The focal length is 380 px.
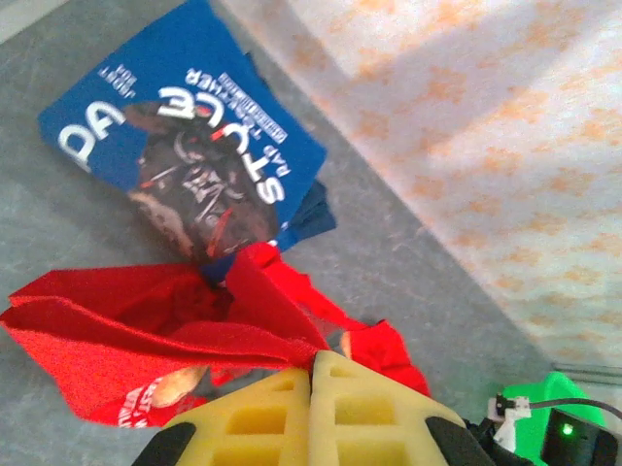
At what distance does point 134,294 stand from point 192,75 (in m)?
0.21

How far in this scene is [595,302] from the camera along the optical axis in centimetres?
68.6

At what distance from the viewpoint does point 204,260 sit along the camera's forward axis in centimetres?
36.5

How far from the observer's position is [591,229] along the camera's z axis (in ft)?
1.86

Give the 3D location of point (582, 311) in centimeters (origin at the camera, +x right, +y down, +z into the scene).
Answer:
(52.6, 14.7, 72.0)

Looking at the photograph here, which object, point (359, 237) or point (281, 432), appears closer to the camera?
point (281, 432)

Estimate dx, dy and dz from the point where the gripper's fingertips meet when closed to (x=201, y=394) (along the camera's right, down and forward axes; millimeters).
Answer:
(-106, 127, 289)

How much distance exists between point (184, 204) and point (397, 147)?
36.9 centimetres

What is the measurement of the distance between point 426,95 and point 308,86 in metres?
0.17

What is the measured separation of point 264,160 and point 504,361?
64.6 cm

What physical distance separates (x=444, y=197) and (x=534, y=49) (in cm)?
26.6

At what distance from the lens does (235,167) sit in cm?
38.9

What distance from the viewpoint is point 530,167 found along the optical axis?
52.6cm

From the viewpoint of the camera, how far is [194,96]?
36.7 cm

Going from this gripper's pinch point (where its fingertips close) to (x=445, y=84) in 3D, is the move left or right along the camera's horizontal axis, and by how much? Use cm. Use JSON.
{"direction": "right", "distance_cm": 17.6}

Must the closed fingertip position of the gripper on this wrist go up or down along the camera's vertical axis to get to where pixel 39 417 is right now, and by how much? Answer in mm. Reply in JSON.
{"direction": "down", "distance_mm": 115}

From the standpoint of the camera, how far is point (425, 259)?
25.75 inches

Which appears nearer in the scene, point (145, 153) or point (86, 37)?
point (145, 153)

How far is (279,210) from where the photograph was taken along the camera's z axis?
414 millimetres

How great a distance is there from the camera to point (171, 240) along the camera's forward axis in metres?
0.36

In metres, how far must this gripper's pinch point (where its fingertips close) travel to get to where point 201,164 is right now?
0.30

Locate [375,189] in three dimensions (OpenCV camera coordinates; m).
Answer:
(0.110, -0.070, 0.608)

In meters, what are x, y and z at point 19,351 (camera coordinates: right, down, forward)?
(-0.232, 0.096, 0.307)

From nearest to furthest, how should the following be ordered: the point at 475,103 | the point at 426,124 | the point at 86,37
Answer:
the point at 86,37
the point at 475,103
the point at 426,124

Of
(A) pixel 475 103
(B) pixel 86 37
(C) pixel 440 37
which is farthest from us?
(A) pixel 475 103

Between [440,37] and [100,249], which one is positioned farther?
[440,37]

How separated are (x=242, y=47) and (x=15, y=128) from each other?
11.31 inches
